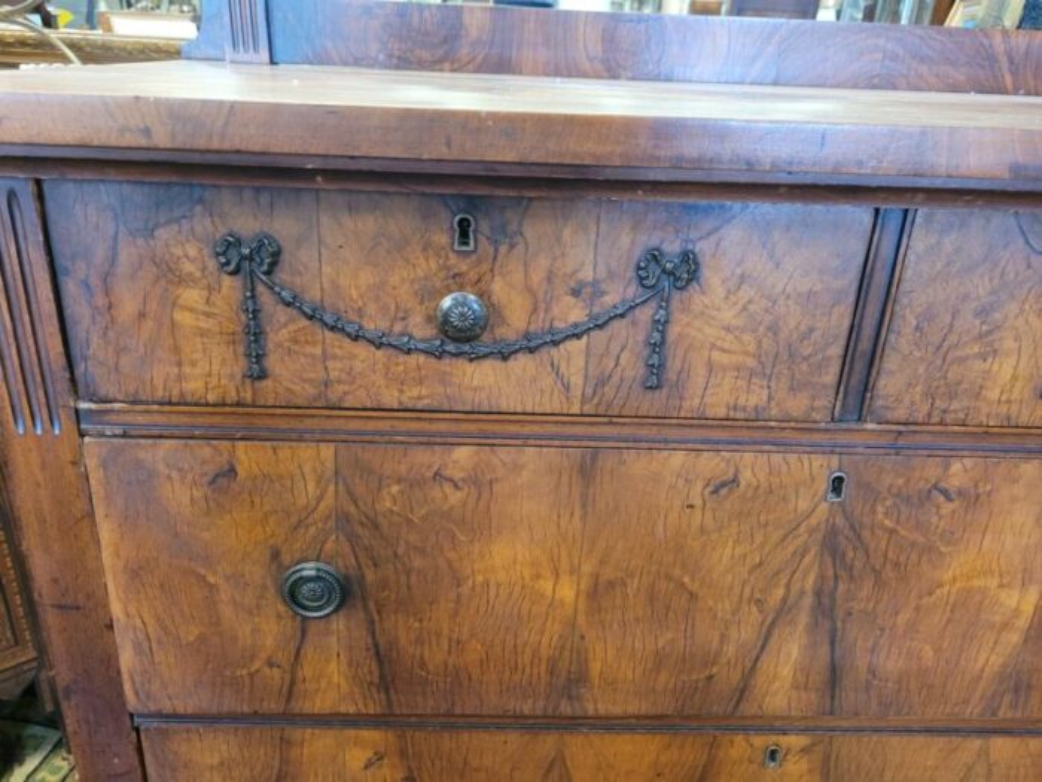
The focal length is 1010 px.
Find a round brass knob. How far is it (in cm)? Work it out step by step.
Pixel: (313, 590)
Edge pixels: (283, 583), (346, 596)
Size in pixels = √((346 - 283)² + (596 - 583)²) = 64 px
Actual size ≈ 4.4 cm
Distance from the camera = focal length × actual size / size in pixels = 1010 × 4.4 / 64 = 69.4 cm
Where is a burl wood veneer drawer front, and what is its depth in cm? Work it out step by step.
Pixel: (396, 277)
Edge pixels: (63, 289), (849, 313)
Size in pixels = √((849 - 63)² + (313 - 289)²) = 786 px
Actual size ≈ 49.1 cm
Distance from the camera = focal length × actual size / size in pixels = 1010 × 49.1 / 786 = 63.1 cm
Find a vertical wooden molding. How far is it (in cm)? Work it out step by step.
Pixel: (870, 313)
Edge pixels: (844, 420), (893, 209)
Size in pixels = √((893 - 844)² + (420 - 209)²) = 217 px
Actual size ≈ 13.7 cm
Distance from the camera = focal length × actual size / size in pixels = 1010 × 13.7 / 217 = 63.8 cm
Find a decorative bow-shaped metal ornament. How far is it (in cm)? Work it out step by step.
Pixel: (505, 349)
Edge pixels: (246, 304), (666, 318)
Size in pixels = √((666 - 246)² + (318 - 304)²) = 420 px
Actual size ≈ 26.1 cm
Distance from the camera = focal length × actual size / size in pixels = 1010 × 26.1 / 420 = 62.8 cm
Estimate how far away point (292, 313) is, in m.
0.629
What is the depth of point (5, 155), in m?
0.579
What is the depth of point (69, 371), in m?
0.639
